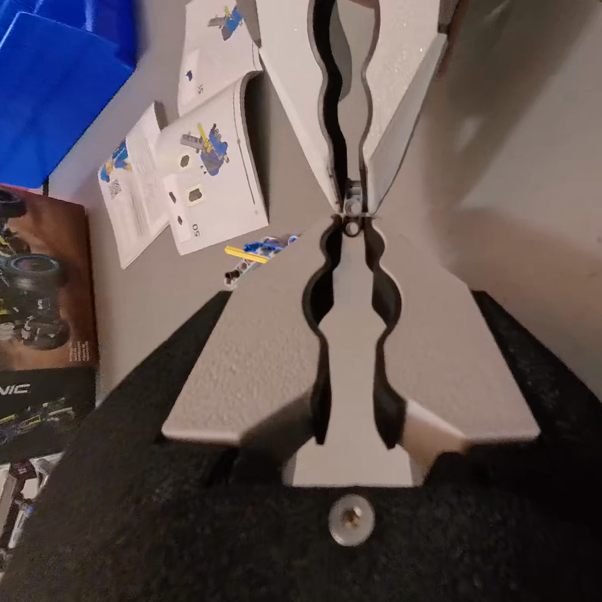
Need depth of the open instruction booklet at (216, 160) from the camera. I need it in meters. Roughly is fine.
Approx. 0.28 metres

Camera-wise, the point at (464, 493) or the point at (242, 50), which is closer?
The point at (464, 493)

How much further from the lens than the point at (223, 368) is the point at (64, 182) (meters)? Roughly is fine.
Approx. 0.44 metres

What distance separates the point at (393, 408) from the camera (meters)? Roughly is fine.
Approx. 0.07 metres

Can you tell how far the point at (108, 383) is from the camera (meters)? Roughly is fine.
Approx. 0.39 metres

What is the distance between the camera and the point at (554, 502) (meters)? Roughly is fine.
Approx. 0.05 metres

